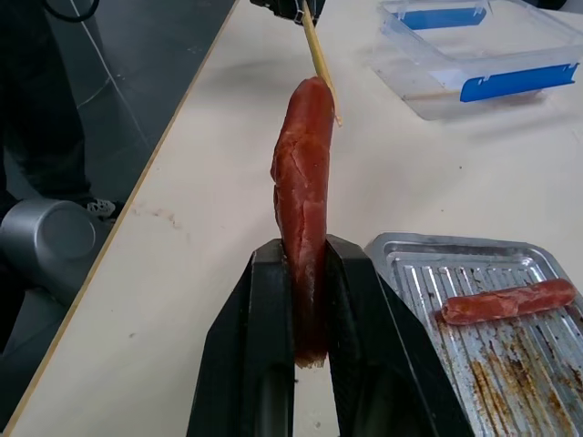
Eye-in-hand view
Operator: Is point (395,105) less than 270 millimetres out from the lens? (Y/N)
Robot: N
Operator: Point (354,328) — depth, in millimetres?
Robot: ~62 millimetres
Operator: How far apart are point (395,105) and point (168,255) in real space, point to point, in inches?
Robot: ~11.0 inches
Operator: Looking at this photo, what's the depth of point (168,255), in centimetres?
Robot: ~23.3 centimetres
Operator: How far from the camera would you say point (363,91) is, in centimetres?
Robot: ~39.0 centimetres
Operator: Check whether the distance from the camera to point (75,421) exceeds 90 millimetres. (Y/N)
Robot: Y
